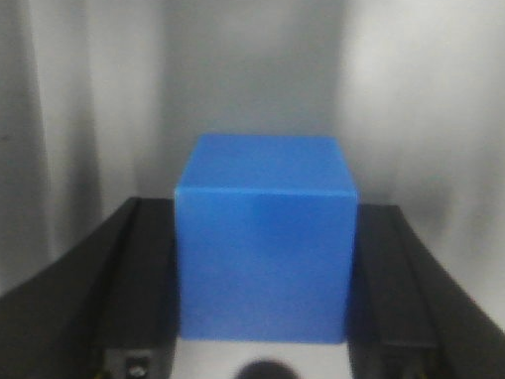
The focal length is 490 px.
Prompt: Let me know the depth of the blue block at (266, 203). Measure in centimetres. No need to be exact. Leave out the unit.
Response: 9

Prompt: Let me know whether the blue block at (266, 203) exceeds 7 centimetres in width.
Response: no

